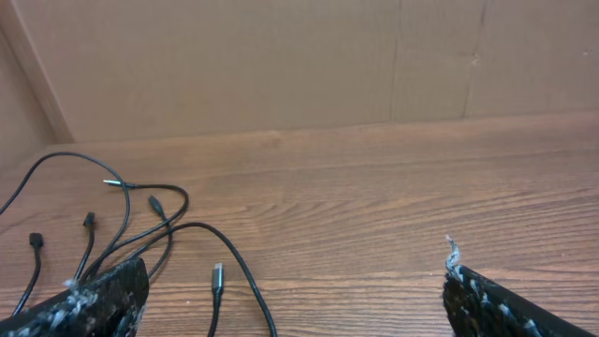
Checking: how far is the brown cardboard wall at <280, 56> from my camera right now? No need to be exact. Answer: The depth is 56 cm.
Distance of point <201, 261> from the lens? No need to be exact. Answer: About 33 cm from the camera.
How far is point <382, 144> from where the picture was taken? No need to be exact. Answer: Maybe 53 cm.
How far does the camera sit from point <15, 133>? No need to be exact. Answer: Close to 58 cm.
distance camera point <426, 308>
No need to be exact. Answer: Looks like 26 cm.
